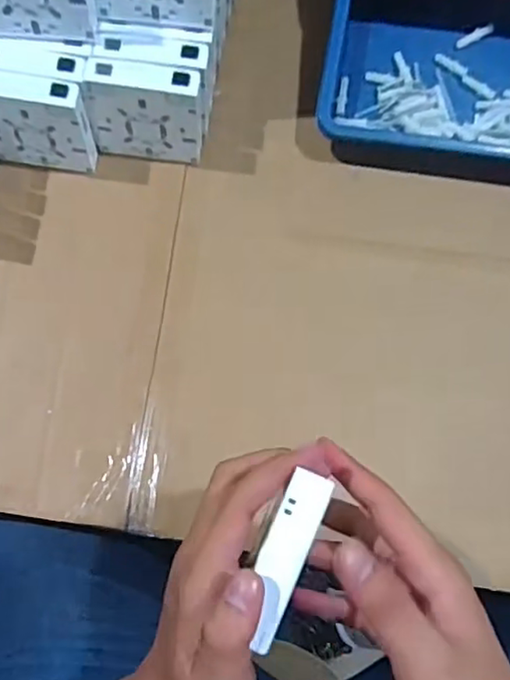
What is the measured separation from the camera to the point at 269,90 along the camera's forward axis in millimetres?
592

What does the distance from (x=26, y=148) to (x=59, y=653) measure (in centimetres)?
41.1

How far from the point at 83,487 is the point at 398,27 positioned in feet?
1.524

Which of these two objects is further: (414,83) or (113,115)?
(414,83)

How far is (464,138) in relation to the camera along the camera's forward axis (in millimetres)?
573

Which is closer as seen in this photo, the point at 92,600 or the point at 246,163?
the point at 92,600

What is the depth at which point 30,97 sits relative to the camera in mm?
485

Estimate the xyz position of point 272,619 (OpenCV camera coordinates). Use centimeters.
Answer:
(0.8, 12.7, 26.8)

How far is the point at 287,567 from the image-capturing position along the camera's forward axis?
0.274 meters

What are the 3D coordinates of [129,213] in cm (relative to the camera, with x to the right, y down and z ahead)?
(-11.0, -10.7, 55.6)

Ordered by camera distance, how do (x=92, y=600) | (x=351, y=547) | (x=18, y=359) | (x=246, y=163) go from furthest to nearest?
(x=246, y=163) > (x=18, y=359) > (x=92, y=600) > (x=351, y=547)

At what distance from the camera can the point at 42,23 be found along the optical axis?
48.3 cm

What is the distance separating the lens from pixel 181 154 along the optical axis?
22.14 inches

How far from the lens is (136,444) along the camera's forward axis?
490 millimetres

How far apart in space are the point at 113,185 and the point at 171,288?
10.8 cm

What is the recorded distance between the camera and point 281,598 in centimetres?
27.0

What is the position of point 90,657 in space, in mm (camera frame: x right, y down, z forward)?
(-122, 236, 423)

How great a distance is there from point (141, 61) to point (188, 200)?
10.9 centimetres

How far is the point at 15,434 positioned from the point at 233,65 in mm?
375

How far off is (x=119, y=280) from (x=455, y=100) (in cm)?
31.9

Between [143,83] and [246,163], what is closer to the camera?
[143,83]

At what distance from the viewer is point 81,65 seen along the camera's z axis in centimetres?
49.2

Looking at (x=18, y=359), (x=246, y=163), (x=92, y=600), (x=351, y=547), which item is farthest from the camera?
(x=246, y=163)
